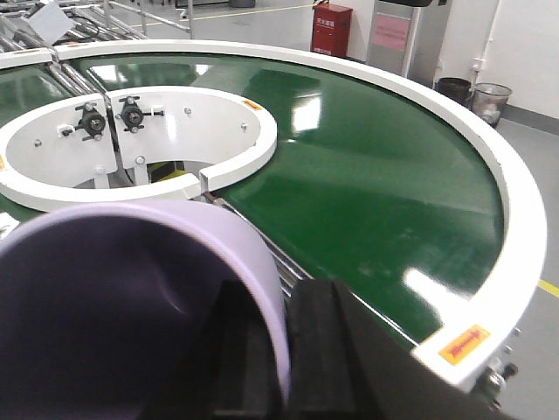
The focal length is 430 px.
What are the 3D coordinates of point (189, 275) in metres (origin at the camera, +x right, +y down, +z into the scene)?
(-0.039, 0.034, 0.185)

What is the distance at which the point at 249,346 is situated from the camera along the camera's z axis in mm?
93

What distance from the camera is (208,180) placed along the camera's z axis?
844 mm

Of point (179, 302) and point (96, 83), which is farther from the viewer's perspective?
point (96, 83)

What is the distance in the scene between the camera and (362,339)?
0.087m

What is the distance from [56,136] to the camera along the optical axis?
1.117 m

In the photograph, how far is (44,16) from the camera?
6.181ft

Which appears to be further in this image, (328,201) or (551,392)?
(551,392)

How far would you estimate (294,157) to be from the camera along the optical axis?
3.348 feet

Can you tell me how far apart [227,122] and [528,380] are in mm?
1276

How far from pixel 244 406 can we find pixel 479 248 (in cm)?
76.3

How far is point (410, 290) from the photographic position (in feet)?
2.171

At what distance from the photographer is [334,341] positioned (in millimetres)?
91

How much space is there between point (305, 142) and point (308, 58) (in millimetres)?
661

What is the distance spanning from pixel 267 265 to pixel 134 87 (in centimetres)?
137.6

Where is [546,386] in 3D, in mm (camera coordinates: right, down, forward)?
(865, 618, 1405)

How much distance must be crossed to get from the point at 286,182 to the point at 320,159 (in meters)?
0.134

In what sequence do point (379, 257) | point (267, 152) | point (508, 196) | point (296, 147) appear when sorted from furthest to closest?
1. point (296, 147)
2. point (267, 152)
3. point (508, 196)
4. point (379, 257)

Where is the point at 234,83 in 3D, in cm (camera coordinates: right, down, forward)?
(-14.9, -37.5, 144.5)

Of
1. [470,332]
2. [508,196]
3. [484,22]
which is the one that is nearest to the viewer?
[470,332]

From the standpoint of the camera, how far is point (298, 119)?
3.970 feet

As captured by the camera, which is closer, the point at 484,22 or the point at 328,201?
the point at 328,201

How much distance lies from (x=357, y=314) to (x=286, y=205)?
74.9cm
